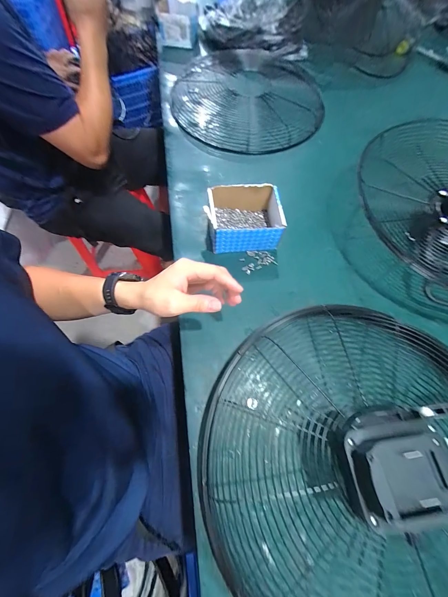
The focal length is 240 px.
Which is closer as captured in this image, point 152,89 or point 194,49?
point 194,49

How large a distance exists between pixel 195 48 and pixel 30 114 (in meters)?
0.552

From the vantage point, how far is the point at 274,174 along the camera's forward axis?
574 millimetres

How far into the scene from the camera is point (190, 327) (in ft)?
1.346

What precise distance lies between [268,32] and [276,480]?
107.6cm

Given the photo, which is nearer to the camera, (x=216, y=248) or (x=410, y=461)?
(x=410, y=461)

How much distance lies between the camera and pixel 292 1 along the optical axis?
0.636 m

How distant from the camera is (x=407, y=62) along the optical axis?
716mm

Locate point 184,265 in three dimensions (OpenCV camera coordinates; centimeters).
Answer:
(-4.9, -4.2, 29.8)

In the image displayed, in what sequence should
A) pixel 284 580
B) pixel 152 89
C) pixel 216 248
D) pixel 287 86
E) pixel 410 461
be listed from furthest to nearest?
pixel 152 89 > pixel 287 86 > pixel 216 248 > pixel 284 580 > pixel 410 461

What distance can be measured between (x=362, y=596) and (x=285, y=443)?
0.174 meters

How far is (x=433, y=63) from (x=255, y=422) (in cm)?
113.3

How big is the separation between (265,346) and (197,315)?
0.128m

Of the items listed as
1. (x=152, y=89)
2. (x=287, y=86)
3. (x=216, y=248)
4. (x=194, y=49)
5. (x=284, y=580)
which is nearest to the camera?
(x=284, y=580)

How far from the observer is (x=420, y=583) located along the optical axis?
0.915 feet

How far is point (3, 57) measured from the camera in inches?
16.48

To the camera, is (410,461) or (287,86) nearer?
(410,461)

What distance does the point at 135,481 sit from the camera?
0.380 m

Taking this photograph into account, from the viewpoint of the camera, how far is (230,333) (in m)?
0.404

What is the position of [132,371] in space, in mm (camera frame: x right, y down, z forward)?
(-178, 142, 459)

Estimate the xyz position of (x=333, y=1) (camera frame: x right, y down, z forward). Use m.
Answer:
(0.286, -0.777, 0.617)

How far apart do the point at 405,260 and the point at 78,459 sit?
0.624 metres

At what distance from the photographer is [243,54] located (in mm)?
685
